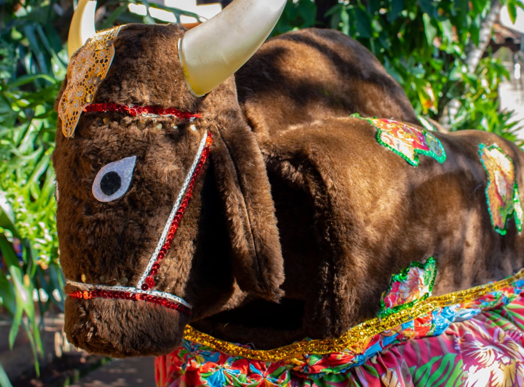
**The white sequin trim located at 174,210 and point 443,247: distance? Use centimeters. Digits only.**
45.1

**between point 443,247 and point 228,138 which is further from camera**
point 443,247

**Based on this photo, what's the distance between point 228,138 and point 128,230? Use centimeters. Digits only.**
18.1

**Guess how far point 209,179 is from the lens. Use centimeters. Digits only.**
99.0

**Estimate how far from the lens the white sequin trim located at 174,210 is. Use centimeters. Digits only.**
95.8

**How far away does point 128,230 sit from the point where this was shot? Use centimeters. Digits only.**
94.0

